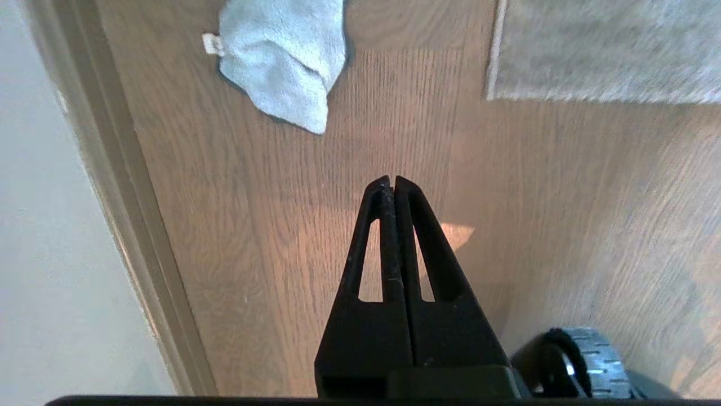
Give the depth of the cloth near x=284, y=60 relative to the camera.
It's about 328 millimetres away.
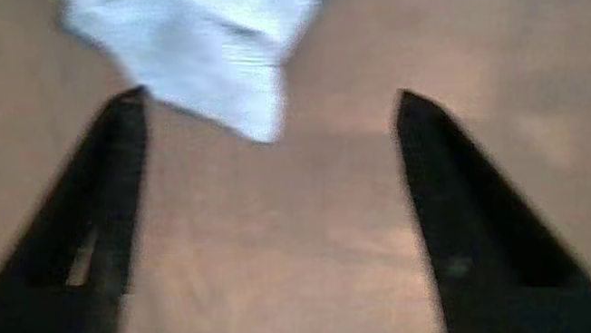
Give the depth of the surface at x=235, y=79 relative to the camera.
It's about 272 millimetres away.
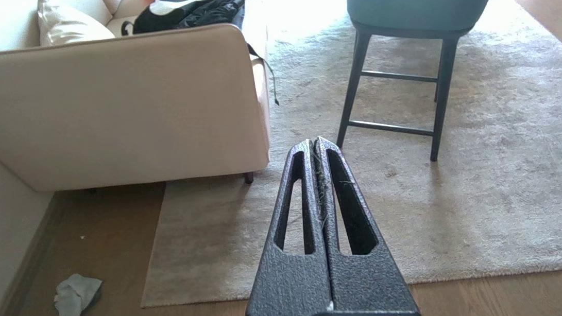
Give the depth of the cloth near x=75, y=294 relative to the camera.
It's about 1026 millimetres away.
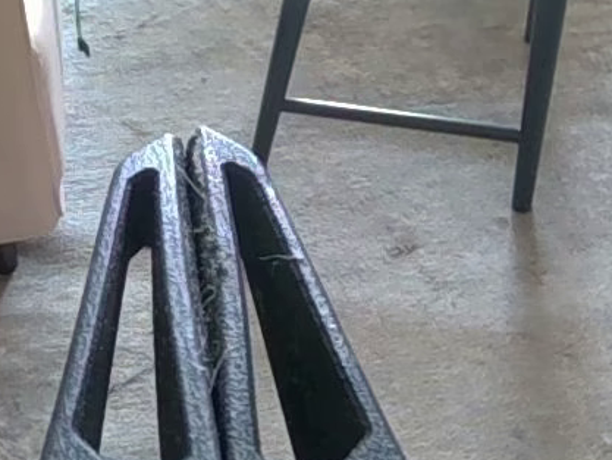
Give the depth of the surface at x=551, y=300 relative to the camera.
It's about 1317 millimetres away.
